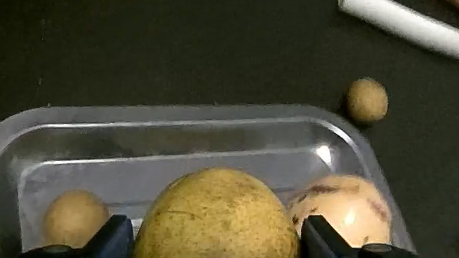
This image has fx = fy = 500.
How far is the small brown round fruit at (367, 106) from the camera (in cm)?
29.8
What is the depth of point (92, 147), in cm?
22.7
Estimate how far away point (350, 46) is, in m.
0.349
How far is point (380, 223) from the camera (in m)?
0.195
